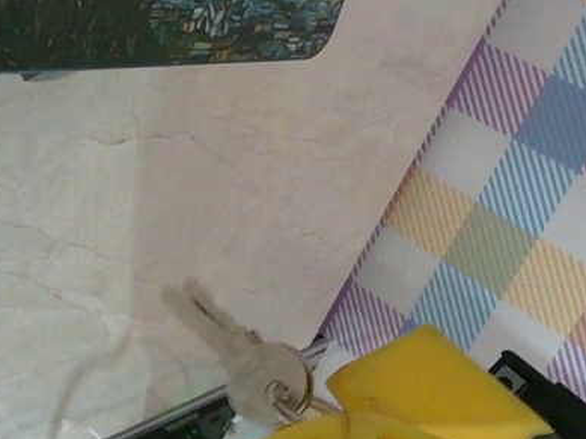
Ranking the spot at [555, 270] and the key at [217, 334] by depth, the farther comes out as the spot at [555, 270].
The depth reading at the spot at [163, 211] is 35.8 cm.
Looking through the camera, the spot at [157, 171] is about 33.4 cm away.
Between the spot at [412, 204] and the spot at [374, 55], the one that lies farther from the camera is the spot at [412, 204].
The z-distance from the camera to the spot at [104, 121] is 28.5 cm.
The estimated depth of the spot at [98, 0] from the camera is 15.6 cm.
